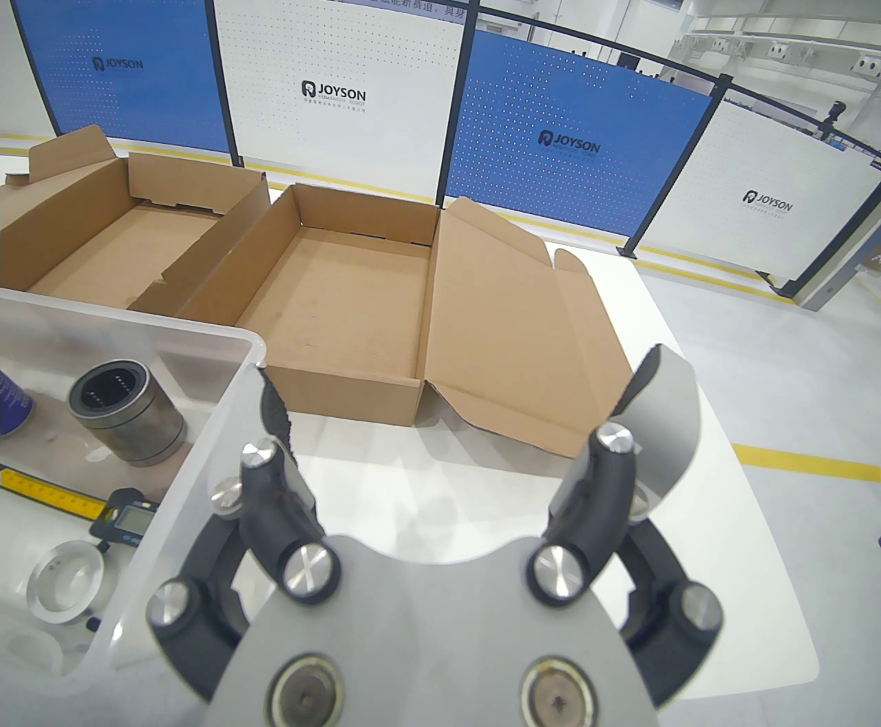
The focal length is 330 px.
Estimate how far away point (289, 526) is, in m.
0.07
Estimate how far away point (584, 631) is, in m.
0.05
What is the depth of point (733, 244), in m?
2.29
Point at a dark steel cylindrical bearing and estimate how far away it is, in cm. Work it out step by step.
Position in the image: (148, 438)
Edges: (89, 371), (172, 454)
Span in the image = √((172 - 89)² + (454 - 371)²) = 117 px
Actual span ≈ 8.3 cm
Distance from the camera = focal length × actual span / span in the image = 330 × 8.3 / 117 = 23.4 cm
